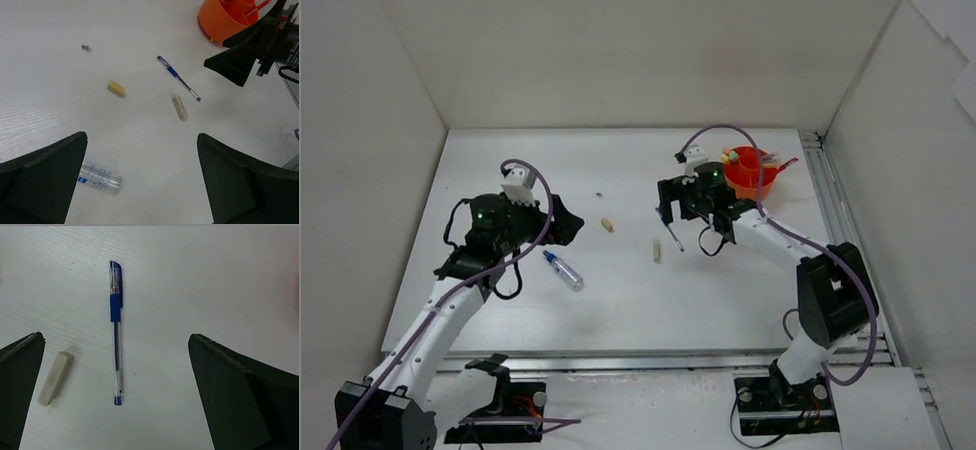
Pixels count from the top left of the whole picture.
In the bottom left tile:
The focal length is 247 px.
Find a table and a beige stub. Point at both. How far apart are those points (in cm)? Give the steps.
Table: at (216, 230), depth ≈ 25.9 cm
Beige stub: at (55, 377), depth ≈ 24.3 cm
Offset across the image ≈ 22.5 cm
Depth offset = 25.9 - 24.3 = 1.6 cm
Distance = √(offset across the image² + depth offset²) = √(22.5² + 1.6²) = 22.6 cm
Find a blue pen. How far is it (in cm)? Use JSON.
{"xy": [116, 324], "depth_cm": 25.6}
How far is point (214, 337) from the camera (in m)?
0.249
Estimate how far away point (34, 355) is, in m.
0.137
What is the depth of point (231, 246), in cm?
25.6
